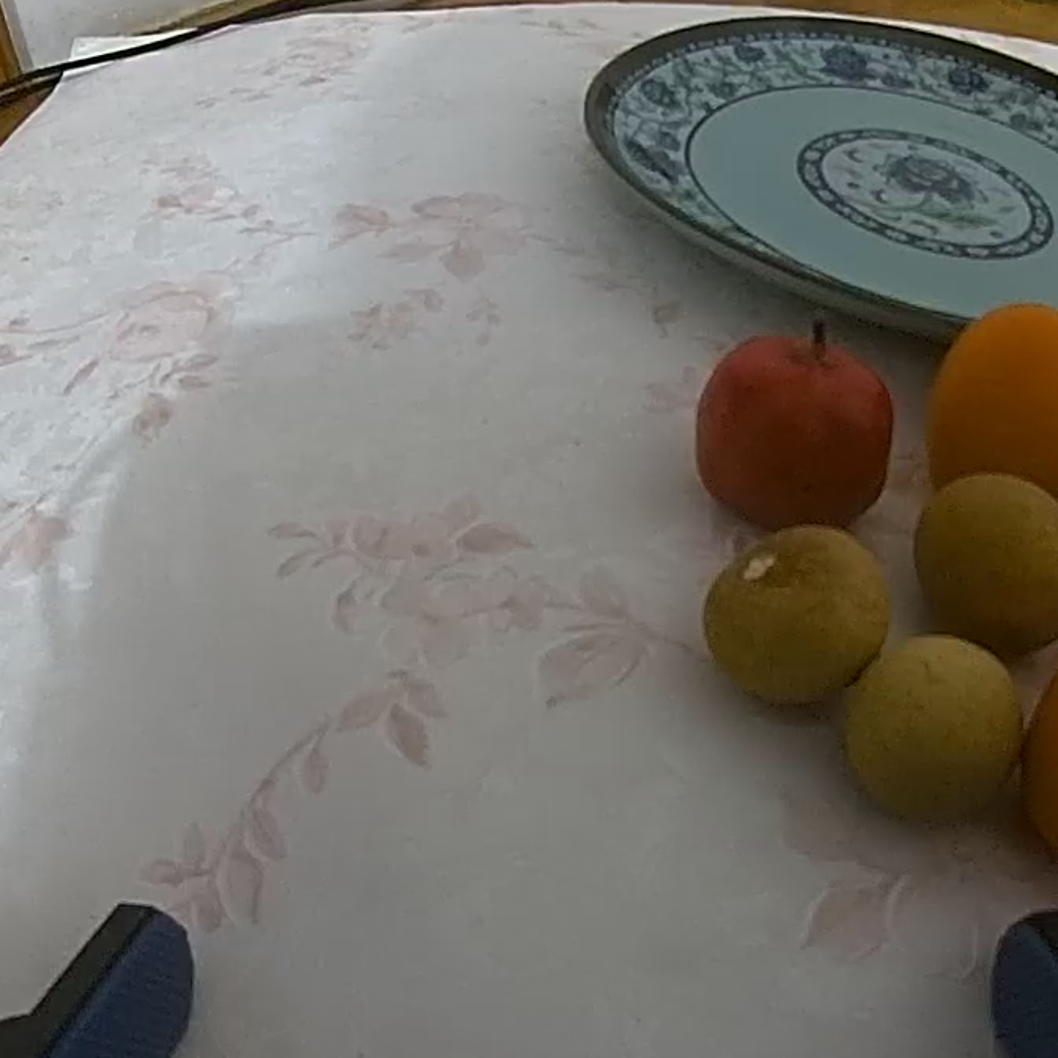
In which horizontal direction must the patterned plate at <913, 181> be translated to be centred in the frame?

Left.

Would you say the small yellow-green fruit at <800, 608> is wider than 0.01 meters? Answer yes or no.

Yes.

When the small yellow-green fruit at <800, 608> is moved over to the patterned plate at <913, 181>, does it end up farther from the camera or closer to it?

Farther.

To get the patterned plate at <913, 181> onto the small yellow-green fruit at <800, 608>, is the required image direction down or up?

Down.

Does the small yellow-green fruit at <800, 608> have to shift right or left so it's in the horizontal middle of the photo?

Left.

